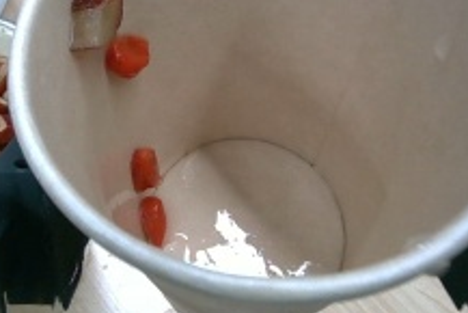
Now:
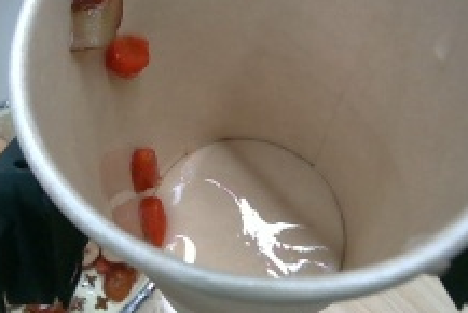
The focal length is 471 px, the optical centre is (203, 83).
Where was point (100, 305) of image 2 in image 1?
hidden
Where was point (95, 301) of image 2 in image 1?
hidden
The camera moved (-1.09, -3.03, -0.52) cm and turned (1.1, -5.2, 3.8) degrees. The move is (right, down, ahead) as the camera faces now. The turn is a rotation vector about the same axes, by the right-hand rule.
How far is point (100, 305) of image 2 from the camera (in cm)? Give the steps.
In image 1: hidden, so can't triangulate
Depth by eye ≈ 22.2 cm
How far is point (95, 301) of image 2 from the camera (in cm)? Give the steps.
In image 1: hidden, so can't triangulate
Depth by eye ≈ 22.3 cm
